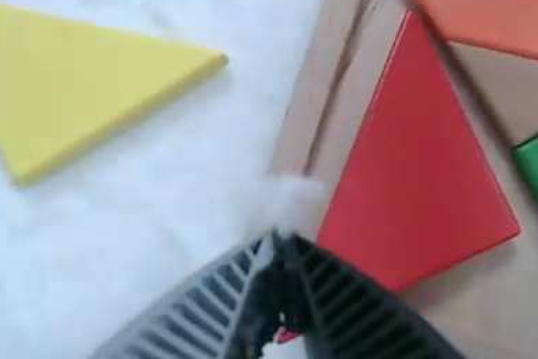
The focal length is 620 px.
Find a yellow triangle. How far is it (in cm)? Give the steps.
Location: (57, 82)
Opposite edges: (43, 173), (76, 22)
Size in pixels = √((76 - 43)² + (173 - 22)²) = 155 px
True size ≈ 4.6 cm
Depth = focal length · true size / size in pixels = 620 · 4.6 / 155 = 18.4 cm
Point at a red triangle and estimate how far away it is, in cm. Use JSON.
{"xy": [418, 205], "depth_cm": 16.2}
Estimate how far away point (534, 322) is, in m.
0.160
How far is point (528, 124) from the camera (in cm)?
16.5
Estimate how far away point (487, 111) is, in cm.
16.8
